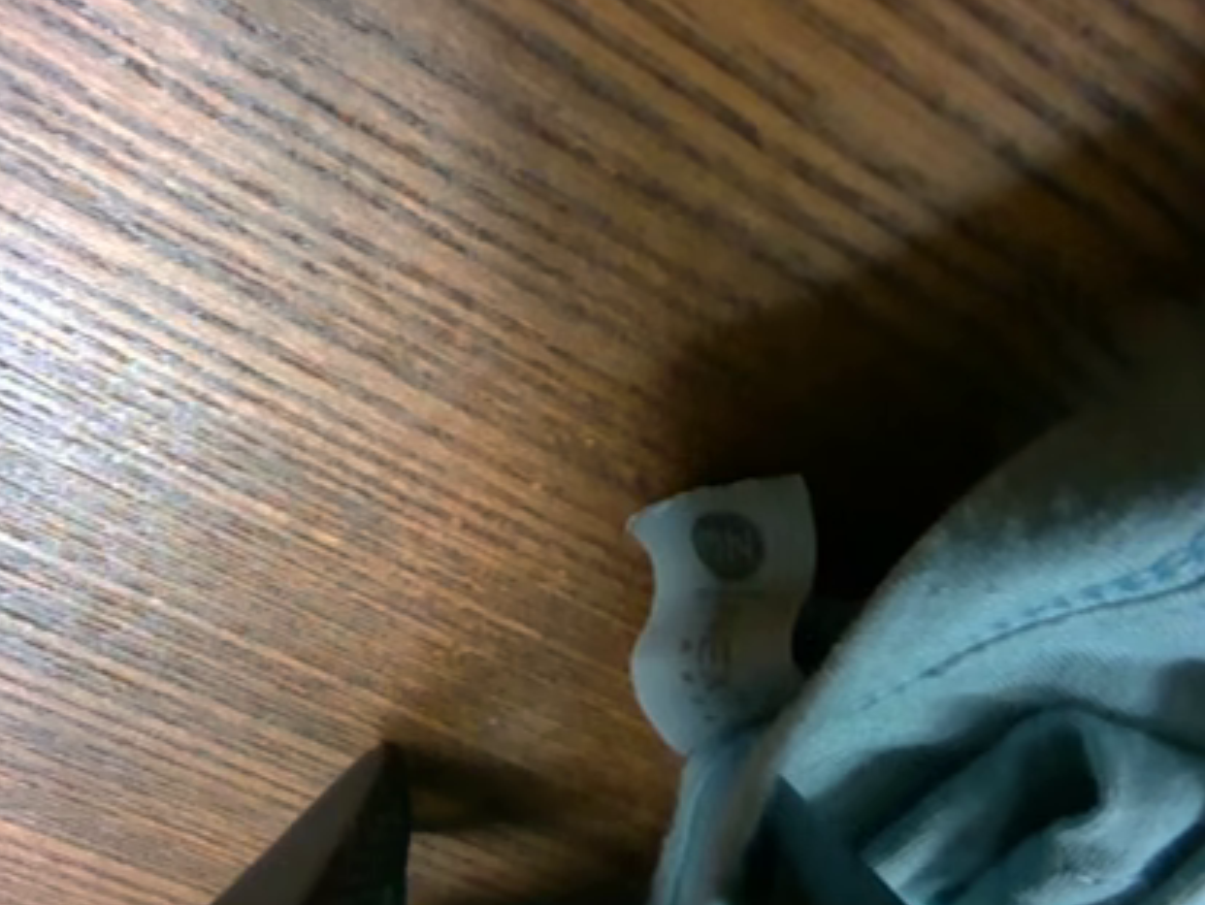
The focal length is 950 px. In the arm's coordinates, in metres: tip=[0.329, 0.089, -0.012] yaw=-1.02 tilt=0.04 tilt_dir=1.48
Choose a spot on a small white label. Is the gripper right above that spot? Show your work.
Small white label: at (714, 592)
Spot straight below the gripper: (563, 781)
Error right in the image ≈ 0.013 m
Error up in the image ≈ 0.026 m
Image right, in the arm's axes = (cos(yaw), sin(yaw)) = (cos(-1.02), sin(-1.02)) = (0.523, -0.852)
Image up, in the arm's axes = (-sin(yaw), cos(yaw)) = (0.852, 0.523)
Move = error right × image right + error up × image up = 0.013 × (0.523, -0.852) + 0.026 × (0.852, 0.523) = (0.029, 0.003) m
Goal = tip + move = (0.329, 0.089) + (0.029, 0.003) = (0.358, 0.092) m
Length of the move = √(0.029² + 0.003²) = 0.029 m
Lined up (within 0.02 m)? 0.029 ≥ 0.02, so no
